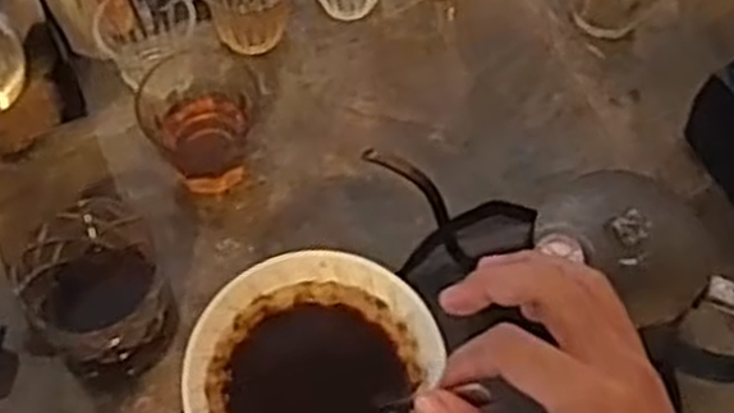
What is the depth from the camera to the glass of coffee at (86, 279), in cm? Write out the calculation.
Opposite edges: (63, 209), (129, 379)
Actual size across the view ~ 11.0 cm
Apparent size = sqrt((129 - 63)**2 + (379 - 209)**2) = 182 px
Focal length ~ 1000 px
Distance = focal length * actual size / apparent size = 1000 * 11.0 / 182 = 60.4 cm
